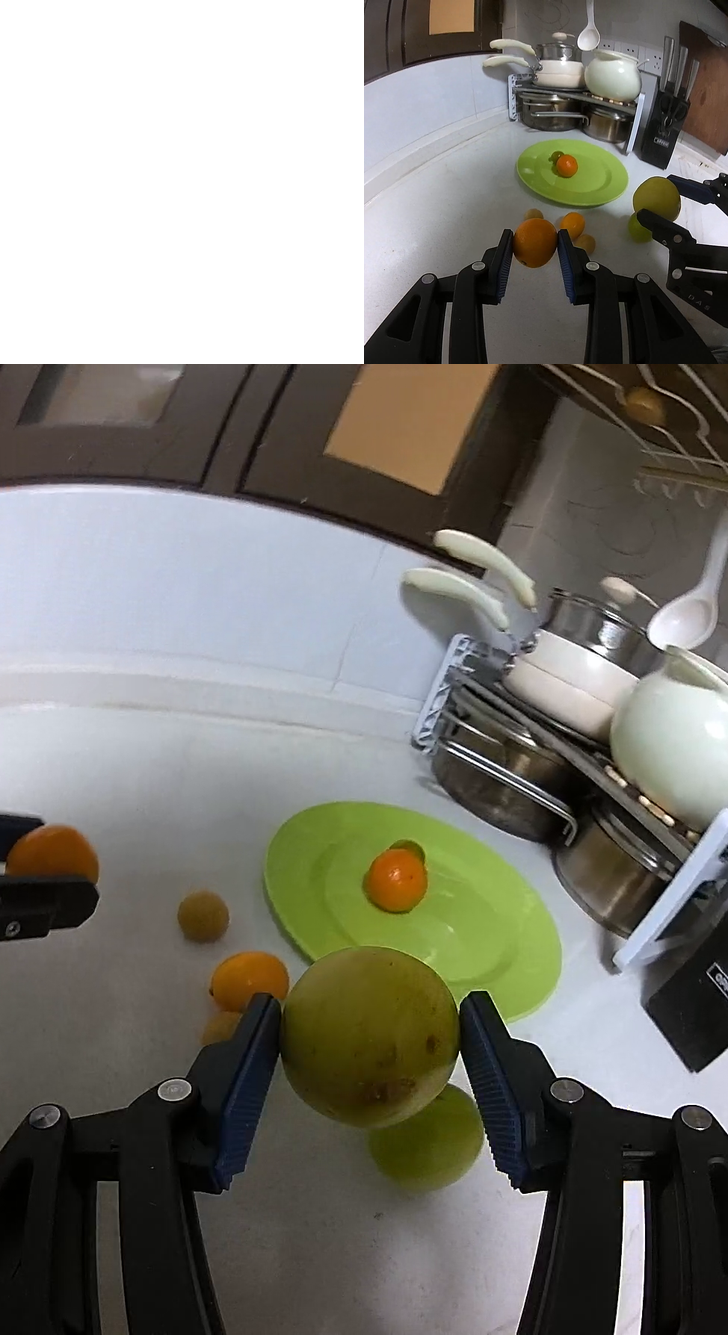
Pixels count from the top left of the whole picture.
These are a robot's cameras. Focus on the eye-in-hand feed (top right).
[INFO] lens-to-rack at (576, 95) distance (metres): 0.40
[INFO] lens-to-black knife block at (663, 134) distance (metres): 0.35
[INFO] lens-to-green plate at (607, 179) distance (metres): 0.32
[INFO] lens-to-mandarin at (573, 224) distance (metres): 0.21
[INFO] lens-to-small orange at (566, 166) distance (metres): 0.30
[INFO] lens-to-spot at pixel (475, 130) distance (metres): 0.47
[INFO] the spot at pixel (638, 230) distance from viewpoint (metres): 0.20
[INFO] estimated 3D distance, the small orange at (566, 166) to the green plate at (607, 179) (metres): 0.09
